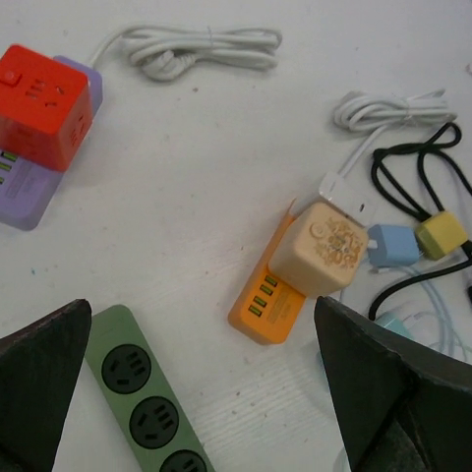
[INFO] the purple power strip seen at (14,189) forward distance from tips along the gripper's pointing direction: 15 centimeters
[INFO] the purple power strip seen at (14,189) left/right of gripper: left
